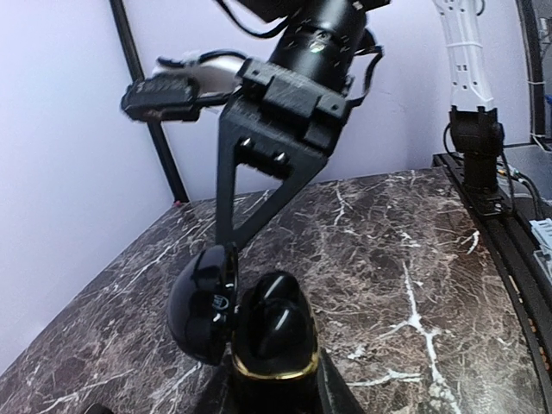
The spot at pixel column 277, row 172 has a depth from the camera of 0.175 m.
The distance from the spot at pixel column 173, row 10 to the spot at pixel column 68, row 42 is 0.288 m.
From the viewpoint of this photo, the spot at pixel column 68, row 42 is 0.528 m away.
